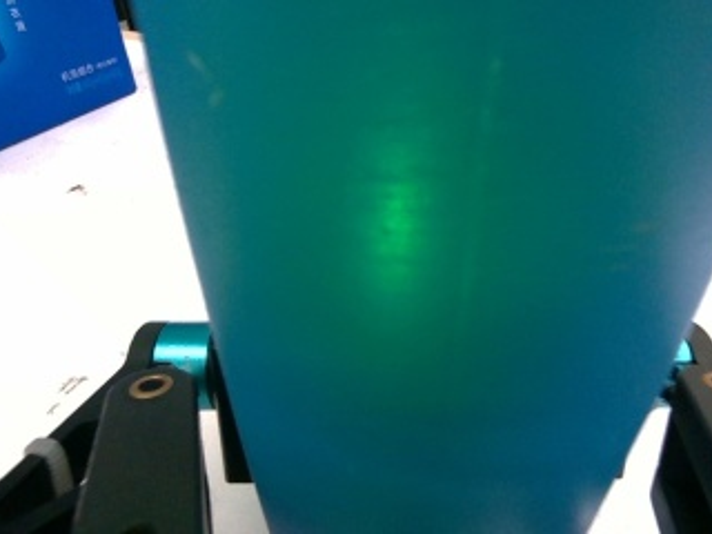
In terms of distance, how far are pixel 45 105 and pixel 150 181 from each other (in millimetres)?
122

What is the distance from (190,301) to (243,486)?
0.283ft

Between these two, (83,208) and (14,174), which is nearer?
(83,208)

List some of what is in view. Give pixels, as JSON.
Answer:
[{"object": "bottle", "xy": [463, 223]}]

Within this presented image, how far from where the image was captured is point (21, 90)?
307 millimetres

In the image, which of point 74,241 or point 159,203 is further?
point 159,203

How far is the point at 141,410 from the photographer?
67mm

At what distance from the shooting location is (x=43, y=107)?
0.324 metres

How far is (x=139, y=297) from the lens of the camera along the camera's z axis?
0.651 feet

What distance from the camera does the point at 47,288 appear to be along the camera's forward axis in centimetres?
20.4

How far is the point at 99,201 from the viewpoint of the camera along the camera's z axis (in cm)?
25.7

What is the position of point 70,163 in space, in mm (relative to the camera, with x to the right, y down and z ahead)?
(-173, -63, 292)

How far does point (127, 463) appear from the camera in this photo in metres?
0.057

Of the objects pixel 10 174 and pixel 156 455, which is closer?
pixel 156 455

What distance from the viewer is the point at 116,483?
54 mm

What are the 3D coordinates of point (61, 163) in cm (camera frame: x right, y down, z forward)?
(-18.0, -6.3, 29.3)

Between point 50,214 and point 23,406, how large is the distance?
0.125 meters

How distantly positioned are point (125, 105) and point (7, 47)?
0.082 metres
